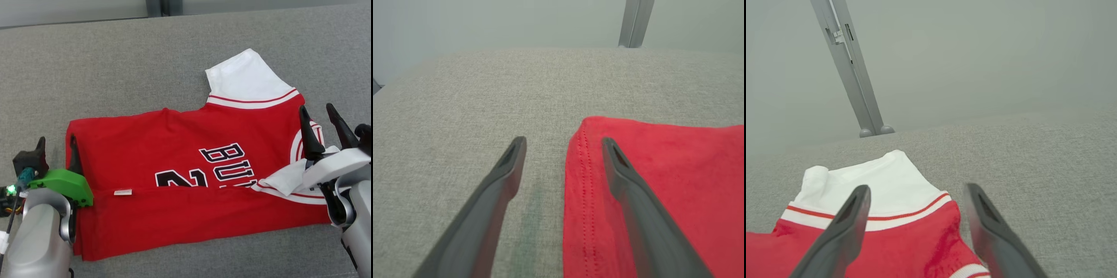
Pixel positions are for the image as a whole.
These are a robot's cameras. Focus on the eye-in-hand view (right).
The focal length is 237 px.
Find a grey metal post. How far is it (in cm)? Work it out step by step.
Pixel: (850, 71)
Opposite edges: (837, 71), (864, 61)
Size in pixels = √((864 - 837)² + (71 - 61)²) = 29 px
Actual size ≈ 7.5 cm
Depth = focal length × actual size / size in pixels = 237 × 7.5 / 29 = 61.3 cm
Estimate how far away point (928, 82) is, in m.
0.59
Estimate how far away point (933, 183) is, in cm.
23.9
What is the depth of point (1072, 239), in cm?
16.3
